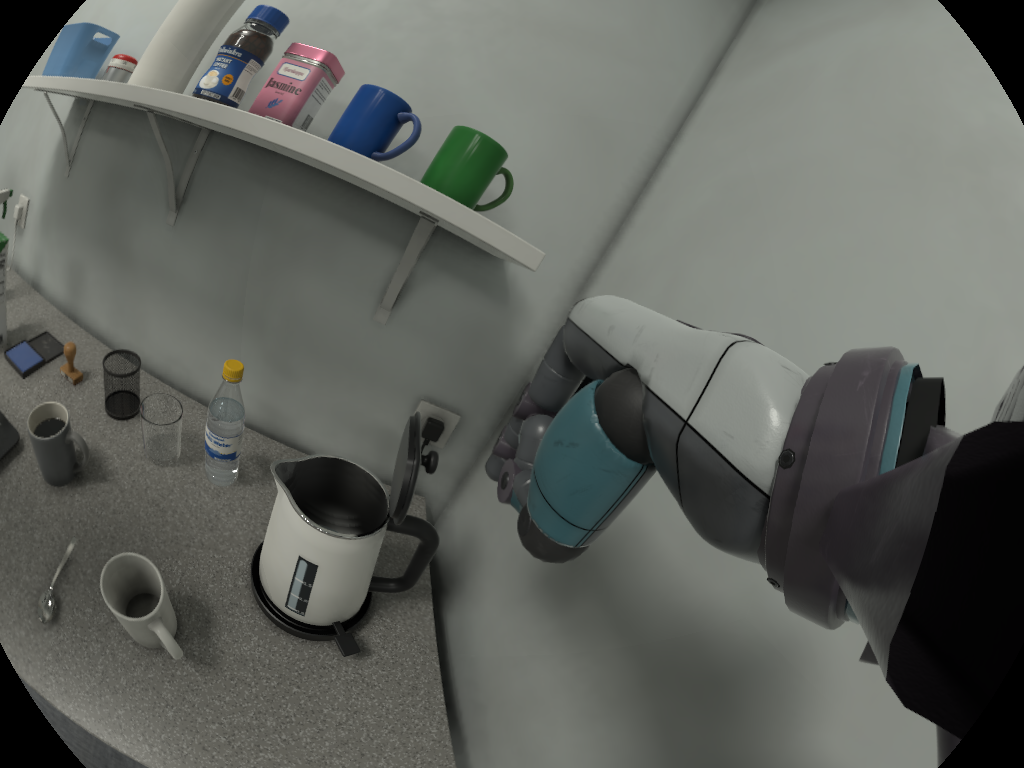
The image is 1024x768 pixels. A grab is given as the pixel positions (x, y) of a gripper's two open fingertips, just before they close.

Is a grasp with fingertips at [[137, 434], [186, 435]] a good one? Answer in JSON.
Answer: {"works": true}

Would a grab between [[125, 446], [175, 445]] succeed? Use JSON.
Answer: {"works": false, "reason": "slips"}

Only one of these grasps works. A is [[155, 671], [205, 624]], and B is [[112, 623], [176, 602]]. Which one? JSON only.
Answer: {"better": "B", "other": "off_balance"}

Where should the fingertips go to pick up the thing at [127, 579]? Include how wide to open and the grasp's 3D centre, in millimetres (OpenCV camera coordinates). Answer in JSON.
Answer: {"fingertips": [[106, 610], [175, 609]], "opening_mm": 90, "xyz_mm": [-376, 229, 143]}

